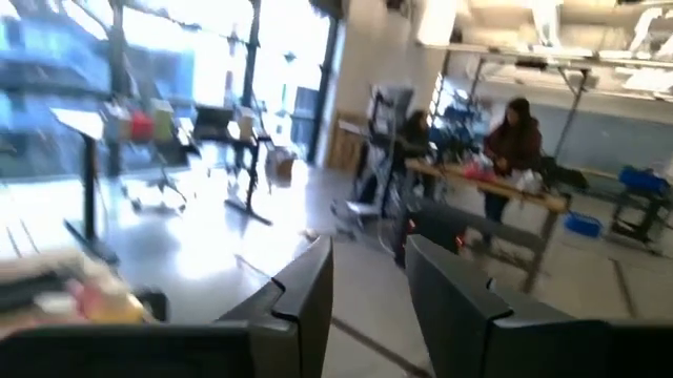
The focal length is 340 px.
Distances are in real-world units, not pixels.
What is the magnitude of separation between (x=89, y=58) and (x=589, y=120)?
585.1cm

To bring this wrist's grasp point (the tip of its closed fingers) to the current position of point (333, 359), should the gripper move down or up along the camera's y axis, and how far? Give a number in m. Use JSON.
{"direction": "down", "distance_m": 0.834}

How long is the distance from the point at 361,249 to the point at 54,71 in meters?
2.94

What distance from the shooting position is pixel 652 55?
4.11m

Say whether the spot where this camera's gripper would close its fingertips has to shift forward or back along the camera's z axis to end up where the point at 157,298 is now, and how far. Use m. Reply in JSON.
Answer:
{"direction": "forward", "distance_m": 0.455}

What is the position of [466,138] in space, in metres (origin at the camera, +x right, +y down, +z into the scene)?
(1.234, -0.510, 3.420)

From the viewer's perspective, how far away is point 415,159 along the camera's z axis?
3159mm

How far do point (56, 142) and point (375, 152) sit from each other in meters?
2.89

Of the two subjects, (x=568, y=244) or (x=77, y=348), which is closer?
(x=77, y=348)

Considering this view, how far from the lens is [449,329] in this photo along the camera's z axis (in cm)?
7.5

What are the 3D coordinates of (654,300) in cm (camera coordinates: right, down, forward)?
(290.8, 105.0, 316.5)

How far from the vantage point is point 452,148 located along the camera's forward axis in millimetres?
3352

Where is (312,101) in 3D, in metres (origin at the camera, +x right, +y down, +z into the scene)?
(-0.450, -1.292, 5.036)

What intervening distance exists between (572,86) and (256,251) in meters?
4.61

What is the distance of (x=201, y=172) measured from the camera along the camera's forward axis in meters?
3.77

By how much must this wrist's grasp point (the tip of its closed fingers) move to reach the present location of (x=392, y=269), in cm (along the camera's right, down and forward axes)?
(38.8, 63.2, 264.7)

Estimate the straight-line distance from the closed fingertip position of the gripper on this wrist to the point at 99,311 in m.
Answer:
0.37

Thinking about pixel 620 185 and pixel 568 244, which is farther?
pixel 620 185

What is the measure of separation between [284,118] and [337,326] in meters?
3.40

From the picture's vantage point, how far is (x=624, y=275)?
3.65 m

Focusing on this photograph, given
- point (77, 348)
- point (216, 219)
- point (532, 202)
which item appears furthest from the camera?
point (216, 219)

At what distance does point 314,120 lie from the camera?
5.19 meters

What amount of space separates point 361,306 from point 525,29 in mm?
4727

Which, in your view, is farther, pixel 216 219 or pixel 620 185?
pixel 620 185

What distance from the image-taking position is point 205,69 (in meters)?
3.70

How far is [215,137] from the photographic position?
253.7 centimetres

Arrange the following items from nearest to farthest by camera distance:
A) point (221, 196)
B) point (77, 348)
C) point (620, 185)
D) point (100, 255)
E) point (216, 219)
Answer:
point (77, 348) < point (100, 255) < point (216, 219) < point (221, 196) < point (620, 185)
